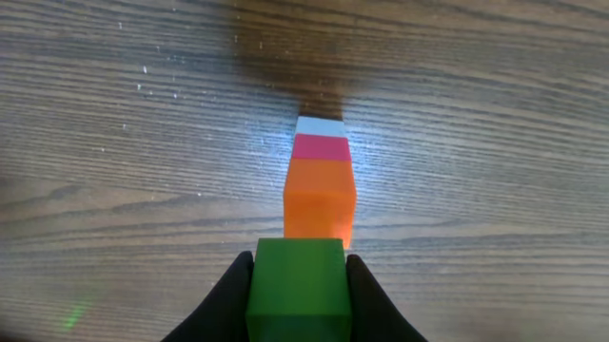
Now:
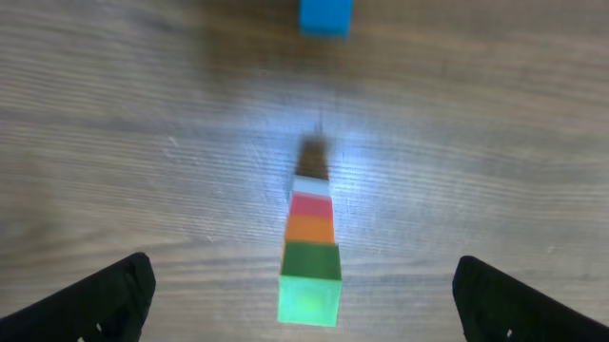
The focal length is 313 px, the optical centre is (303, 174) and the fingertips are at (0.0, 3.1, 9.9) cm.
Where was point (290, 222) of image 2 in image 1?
[291, 166]
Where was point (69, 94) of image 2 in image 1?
[11, 8]
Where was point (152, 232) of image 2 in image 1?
[132, 188]
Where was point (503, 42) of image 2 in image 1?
out of view
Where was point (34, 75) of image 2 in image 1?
out of view
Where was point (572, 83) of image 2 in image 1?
out of view
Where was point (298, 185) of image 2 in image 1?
[303, 125]
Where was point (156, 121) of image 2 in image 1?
[123, 44]
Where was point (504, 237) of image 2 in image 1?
[558, 193]
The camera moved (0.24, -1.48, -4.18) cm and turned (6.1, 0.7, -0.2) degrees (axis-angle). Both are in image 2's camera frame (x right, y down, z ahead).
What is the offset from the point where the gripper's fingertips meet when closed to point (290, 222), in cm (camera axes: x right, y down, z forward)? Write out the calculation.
Match in image 1: (291, 166)
Lens distortion: small
With the camera's turn undone = (291, 166) rotated by (-6.1, -0.7, 0.2) degrees = (287, 199)
Parallax in y = 199 − 222 = -23 px
Pixels from centre = 199 − 174 = 25 px
Depth = (focal length × move down − pixels from centre × move ahead) ÷ parallax = (313 × (-1.48) − 25 × (-4.18)) ÷ (-23) = (-463.24 − (-104.5)) ÷ (-23) = -358.74 ÷ (-23) = 15.6 cm
Right of the camera = (x − centre x) × depth ÷ focal length = (290 − 303) × 15.6 ÷ 313 = -0.6 cm
Down from the camera = (y − centre y) × depth ÷ focal length = (222 − 174) × 15.6 ÷ 313 = 2.4 cm
From the fingertips = (right, down, depth) − fingertips = (-0.6, 2.4, 15.6) − (0.0, 3.1, 9.9) = (-0.6, -0.7, 5.7) cm
Between the fingers? no
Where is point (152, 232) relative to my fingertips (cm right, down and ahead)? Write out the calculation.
Match in image 1: (132, 188)
Lens distortion: small
With the camera's turn undone = (132, 188) rotated by (-6.1, -0.7, 0.2) degrees = (125, 221)
Parallax in x = 125 − 152 = -27 px
Pixels from centre = 125 − 303 = -178 px
Depth = (focal length × move right − pixels from centre × move ahead) ÷ parallax = (313 × 0.24 − (-178) × (-4.18)) ÷ (-27) = (75.12 − 744.04) ÷ (-27) = -668.92 ÷ (-27) = 24.8 cm
Right of the camera = (x − centre x) × depth ÷ focal length = (152 − 303) × 24.8 ÷ 313 = -12.0 cm
Down from the camera = (y − centre y) × depth ÷ focal length = (232 − 174) × 24.8 ÷ 313 = 4.6 cm
From the fingertips = (right, down, depth) − fingertips = (-12.0, 4.6, 24.8) − (0.0, 3.1, 9.9) = (-12.0, 1.5, 14.9) cm
Between the fingers? no
